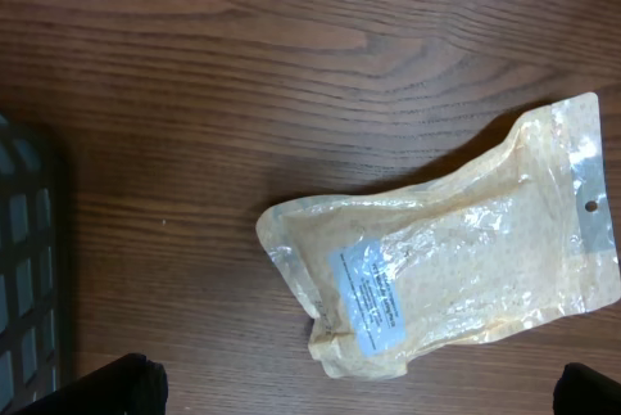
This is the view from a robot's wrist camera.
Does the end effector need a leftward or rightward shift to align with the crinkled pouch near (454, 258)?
right
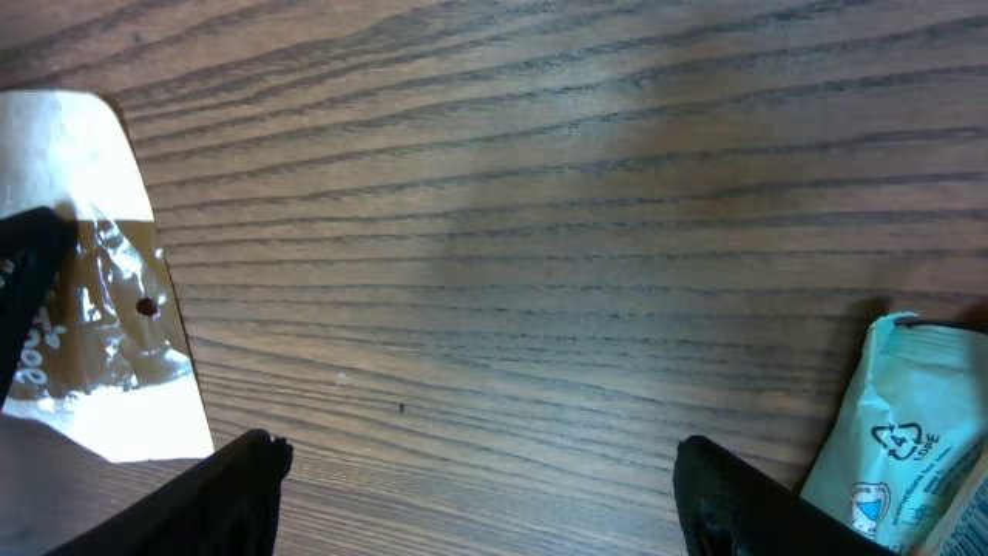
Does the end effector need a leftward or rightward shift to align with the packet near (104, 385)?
left
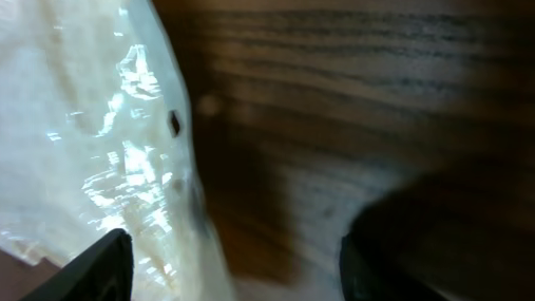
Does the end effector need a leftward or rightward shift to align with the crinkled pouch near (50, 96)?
left
